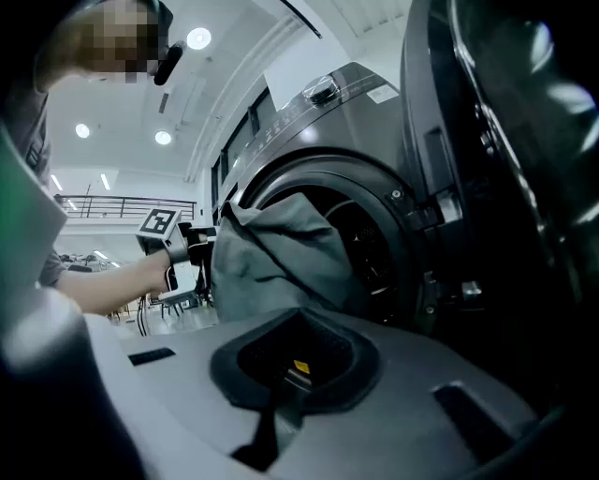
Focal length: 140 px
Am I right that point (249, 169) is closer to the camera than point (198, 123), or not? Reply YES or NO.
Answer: YES
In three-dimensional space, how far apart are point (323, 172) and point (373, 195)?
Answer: 0.3 feet
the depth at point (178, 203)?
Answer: Around 13.8 feet.
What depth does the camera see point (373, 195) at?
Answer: About 0.5 feet from the camera.
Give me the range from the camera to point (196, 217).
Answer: Maybe 14.9 feet.
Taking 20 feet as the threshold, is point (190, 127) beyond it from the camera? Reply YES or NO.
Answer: NO
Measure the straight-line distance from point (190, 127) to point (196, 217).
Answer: I get 10.4 feet.
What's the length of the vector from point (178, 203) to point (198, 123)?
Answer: Looks like 9.6 feet.
